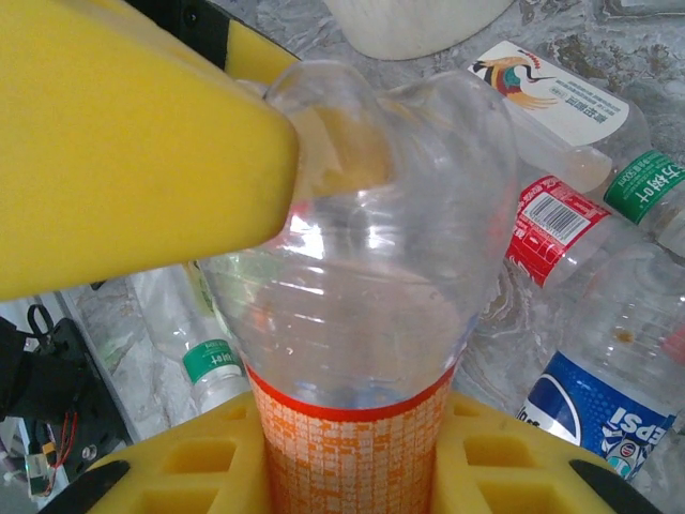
<question>Estimate the camera's range to pixel (665, 189). Roughly is fine.</question>
<answer>0.24 metres</answer>
<question>What depth would a depth sensor at the camera report for pixel (387, 442)? Roughly is fine.</question>
<answer>0.06 metres</answer>
<question>From where this photo was taken, how far away is pixel (335, 26)? Roughly is fine.</question>
<answer>0.53 metres</answer>
<question>Compare pixel (407, 345) with pixel (658, 232): which one is closer to the camera?</question>
<answer>pixel (407, 345)</answer>
<question>Estimate how far from the lens pixel (594, 210) is. Roughly is fine.</question>
<answer>0.25 metres</answer>
<question>Find the distance between pixel (103, 321) and the camera. Roughly is fine.</question>
<answer>0.49 metres</answer>
<question>From pixel (335, 26), how far is pixel (594, 210)? Roughly is fine.</question>
<answer>0.42 metres</answer>
